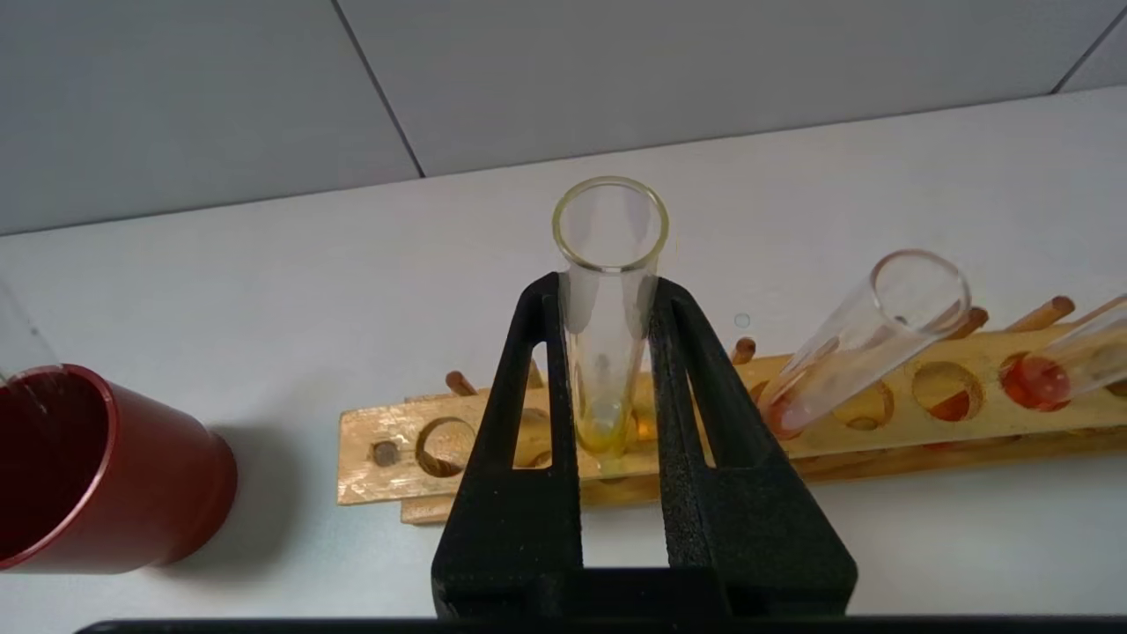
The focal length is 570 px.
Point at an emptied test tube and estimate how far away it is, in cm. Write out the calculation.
Location: (902, 311)
Edge pixels: (837, 308), (882, 375)
Span in the image = sqrt((882 - 837)**2 + (375 - 308)**2) = 81 px
Actual span ~ 1.8 cm
Distance from the camera = focal length * actual span / span in the image = 570 * 1.8 / 81 = 12.7 cm
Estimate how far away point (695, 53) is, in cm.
30.8
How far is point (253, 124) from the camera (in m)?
0.330
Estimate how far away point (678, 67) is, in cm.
31.6
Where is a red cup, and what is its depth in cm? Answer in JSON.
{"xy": [119, 476], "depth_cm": 22.3}
